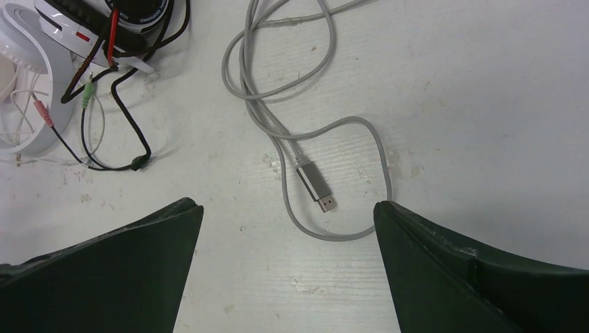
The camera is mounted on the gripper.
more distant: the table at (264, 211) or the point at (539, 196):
the table at (264, 211)
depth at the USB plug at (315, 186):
26.2 cm
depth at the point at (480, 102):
22.7 cm
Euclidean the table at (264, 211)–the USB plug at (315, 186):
6.1 cm
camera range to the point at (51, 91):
37.1 cm
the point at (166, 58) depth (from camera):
34.8 cm
